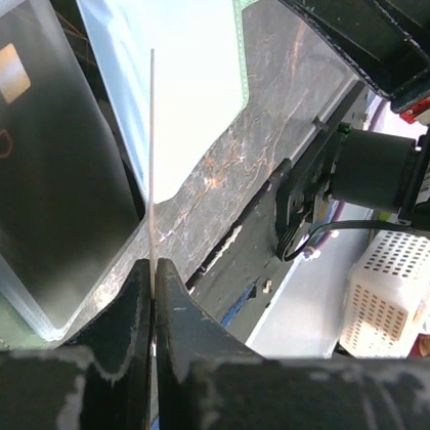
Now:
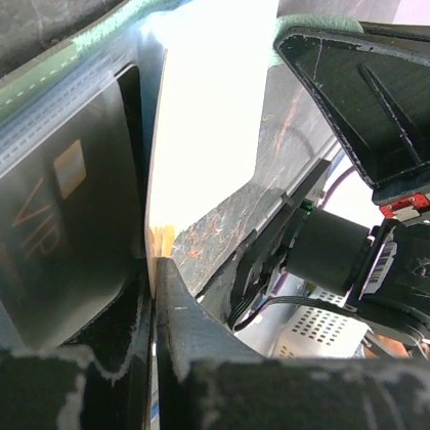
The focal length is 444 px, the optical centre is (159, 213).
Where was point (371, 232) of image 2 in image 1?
[417, 143]
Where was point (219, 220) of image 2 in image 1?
[239, 147]
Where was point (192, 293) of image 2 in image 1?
[227, 223]
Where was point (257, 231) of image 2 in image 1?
[291, 160]
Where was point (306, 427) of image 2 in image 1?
on the gripper
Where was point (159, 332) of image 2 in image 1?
on the gripper
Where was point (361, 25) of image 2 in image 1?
out of view
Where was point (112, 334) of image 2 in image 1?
on the gripper
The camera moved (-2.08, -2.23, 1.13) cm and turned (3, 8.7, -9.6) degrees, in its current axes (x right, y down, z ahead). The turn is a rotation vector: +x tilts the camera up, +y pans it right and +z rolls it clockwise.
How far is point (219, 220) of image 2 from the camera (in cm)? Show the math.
Match in image 1: (239, 147)
Lens distortion: small
Without the rotation = (239, 147) rotated by (-3, -8.7, 9.6) degrees = (178, 180)
Disparity in x = 178 − 219 = -41 px
Pixels from centre = 178 − 159 = 19 px
Depth = (focal length × move right − pixels from centre × move ahead) / disparity = (444 × (-2.08) − 19 × 1.13) / (-41) = (-923.52 − 21.47) / (-41) = -944.99 / (-41) = 23.0 cm
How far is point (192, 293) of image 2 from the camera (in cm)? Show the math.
Match in image 1: (227, 223)
Lens distortion: small
Without the rotation = (227, 223) rotated by (-3, -8.7, 9.6) degrees = (155, 252)
Disparity in y = 252 − 293 = -41 px
Pixels from centre = 252 − 213 = 39 px
Depth = (focal length × move down − pixels from centre × move ahead) / disparity = (444 × (-2.23) − 39 × 1.13) / (-41) = (-990.12 − 44.07) / (-41) = -1034.19 / (-41) = 25.2 cm
